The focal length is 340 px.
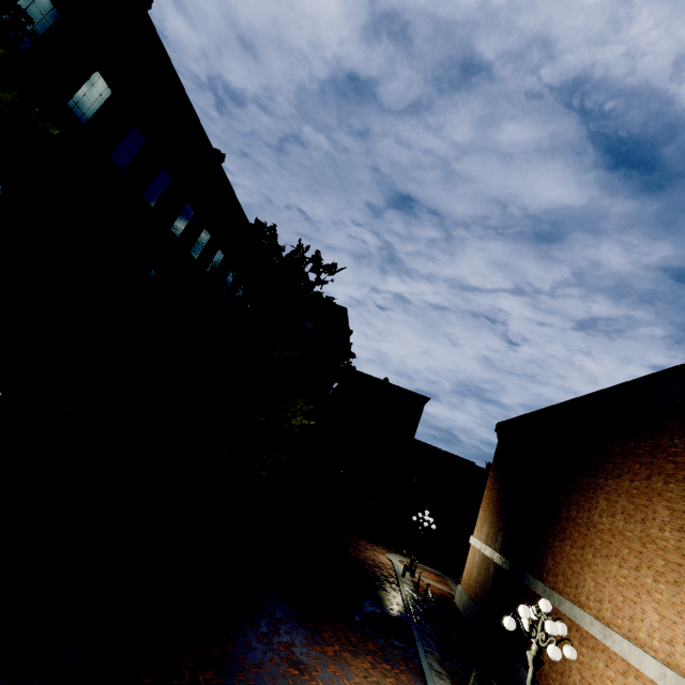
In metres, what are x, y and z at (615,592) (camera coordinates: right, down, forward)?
(7.22, 6.60, 9.04)

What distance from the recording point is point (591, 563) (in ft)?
33.6

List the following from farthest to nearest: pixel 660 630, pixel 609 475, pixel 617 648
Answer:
pixel 609 475 > pixel 617 648 > pixel 660 630

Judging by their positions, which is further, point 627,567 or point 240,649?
point 627,567

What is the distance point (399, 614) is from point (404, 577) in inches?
213

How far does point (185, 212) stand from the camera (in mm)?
14109

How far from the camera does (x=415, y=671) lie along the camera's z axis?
34.2 feet

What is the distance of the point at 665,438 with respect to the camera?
925 centimetres

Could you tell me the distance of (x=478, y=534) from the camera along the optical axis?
19.3m

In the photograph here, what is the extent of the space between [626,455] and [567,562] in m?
4.10

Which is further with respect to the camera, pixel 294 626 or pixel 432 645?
pixel 432 645

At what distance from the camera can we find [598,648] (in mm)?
8945

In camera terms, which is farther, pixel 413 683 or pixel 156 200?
pixel 156 200

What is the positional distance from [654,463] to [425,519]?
15.4 metres

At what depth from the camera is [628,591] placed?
867 cm

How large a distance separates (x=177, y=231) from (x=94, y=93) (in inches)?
202

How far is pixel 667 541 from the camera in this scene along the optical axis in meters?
8.14

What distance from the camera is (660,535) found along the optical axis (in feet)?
27.4

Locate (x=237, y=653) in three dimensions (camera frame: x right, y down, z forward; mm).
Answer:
(-2446, 7213, 7945)

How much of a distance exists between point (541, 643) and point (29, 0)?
17837 millimetres

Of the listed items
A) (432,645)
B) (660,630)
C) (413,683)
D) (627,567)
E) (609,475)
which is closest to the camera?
(660,630)

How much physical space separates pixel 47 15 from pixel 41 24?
0.28 meters

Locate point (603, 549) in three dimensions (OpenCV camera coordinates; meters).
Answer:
(7.60, 6.04, 9.99)
